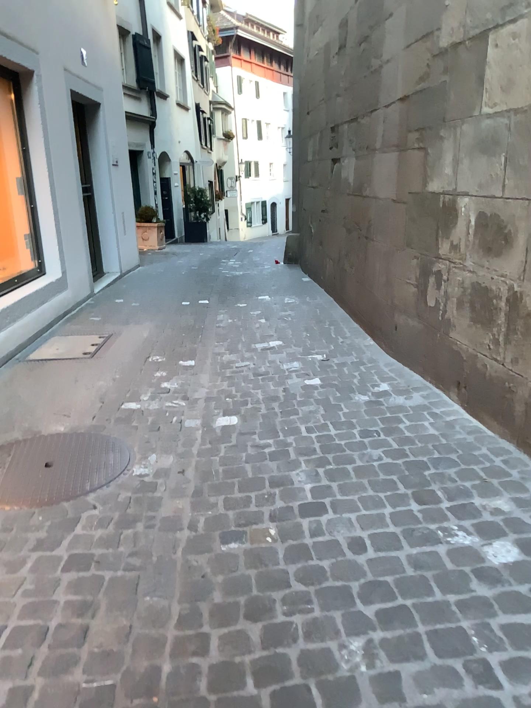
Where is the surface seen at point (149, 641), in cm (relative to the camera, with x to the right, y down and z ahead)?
(-31, 80, 160)

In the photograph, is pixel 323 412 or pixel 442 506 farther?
pixel 323 412

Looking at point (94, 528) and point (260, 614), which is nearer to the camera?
point (260, 614)

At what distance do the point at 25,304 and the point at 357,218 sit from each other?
265cm

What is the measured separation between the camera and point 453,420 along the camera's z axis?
2.79 m

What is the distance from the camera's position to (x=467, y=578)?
175cm

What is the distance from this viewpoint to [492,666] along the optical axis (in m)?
1.44

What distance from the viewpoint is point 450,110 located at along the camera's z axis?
2930mm

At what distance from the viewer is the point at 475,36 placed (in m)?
2.67

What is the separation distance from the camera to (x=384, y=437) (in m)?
2.68

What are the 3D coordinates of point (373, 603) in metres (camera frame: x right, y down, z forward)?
(0.31, 0.73, 1.68)

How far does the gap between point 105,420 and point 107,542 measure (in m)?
1.12

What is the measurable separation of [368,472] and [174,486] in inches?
31.0

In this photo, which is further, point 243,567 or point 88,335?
point 88,335

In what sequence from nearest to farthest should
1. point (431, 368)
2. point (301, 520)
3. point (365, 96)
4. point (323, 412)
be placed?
1. point (301, 520)
2. point (323, 412)
3. point (431, 368)
4. point (365, 96)

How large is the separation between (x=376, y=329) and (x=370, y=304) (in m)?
0.23

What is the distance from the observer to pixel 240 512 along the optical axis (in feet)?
7.20

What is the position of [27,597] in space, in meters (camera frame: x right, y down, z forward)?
(-0.71, 0.75, 1.78)

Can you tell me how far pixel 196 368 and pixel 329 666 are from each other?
100.0 inches

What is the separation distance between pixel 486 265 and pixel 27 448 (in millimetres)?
2275

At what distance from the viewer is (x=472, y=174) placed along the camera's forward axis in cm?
274

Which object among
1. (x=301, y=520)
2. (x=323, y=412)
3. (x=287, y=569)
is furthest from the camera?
(x=323, y=412)

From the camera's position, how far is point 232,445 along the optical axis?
9.00ft
